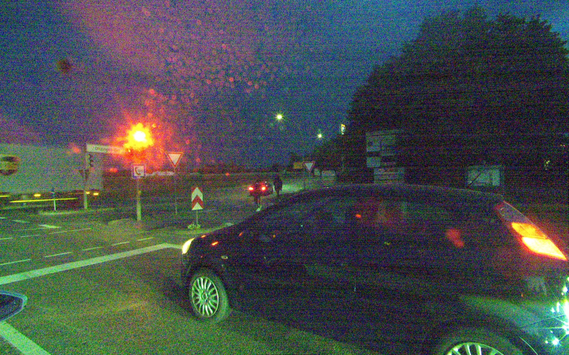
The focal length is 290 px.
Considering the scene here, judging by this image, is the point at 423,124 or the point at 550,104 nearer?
the point at 550,104

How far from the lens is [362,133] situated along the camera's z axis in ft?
91.1

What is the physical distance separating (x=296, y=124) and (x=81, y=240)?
2363cm

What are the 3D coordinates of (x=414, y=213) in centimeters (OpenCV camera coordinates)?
(99, 23, 222)

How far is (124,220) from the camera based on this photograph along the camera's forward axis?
39.1 feet

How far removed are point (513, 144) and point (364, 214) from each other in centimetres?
2056

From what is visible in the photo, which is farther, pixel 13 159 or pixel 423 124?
pixel 423 124

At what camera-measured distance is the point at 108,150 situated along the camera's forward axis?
18.2 meters

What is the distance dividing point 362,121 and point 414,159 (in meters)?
7.12

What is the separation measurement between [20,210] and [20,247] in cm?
1386

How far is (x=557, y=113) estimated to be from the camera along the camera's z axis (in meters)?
16.9

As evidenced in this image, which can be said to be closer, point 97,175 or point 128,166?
point 128,166

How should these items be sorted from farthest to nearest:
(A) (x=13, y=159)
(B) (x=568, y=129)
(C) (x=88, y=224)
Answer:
(B) (x=568, y=129)
(A) (x=13, y=159)
(C) (x=88, y=224)

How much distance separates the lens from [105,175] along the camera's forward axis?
22.2 m

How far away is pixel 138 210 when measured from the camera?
662 inches

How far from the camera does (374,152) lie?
29.8 metres

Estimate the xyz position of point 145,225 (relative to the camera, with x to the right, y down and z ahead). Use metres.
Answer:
(-5.10, 1.50, 10.66)

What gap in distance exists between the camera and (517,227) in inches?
75.0

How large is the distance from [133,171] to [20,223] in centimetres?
495

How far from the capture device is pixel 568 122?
55.0 feet

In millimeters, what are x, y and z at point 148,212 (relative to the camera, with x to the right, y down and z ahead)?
(-7335, 1534, 15645)

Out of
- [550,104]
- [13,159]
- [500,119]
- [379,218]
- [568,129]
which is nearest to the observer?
[379,218]

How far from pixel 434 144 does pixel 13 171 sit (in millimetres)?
28292
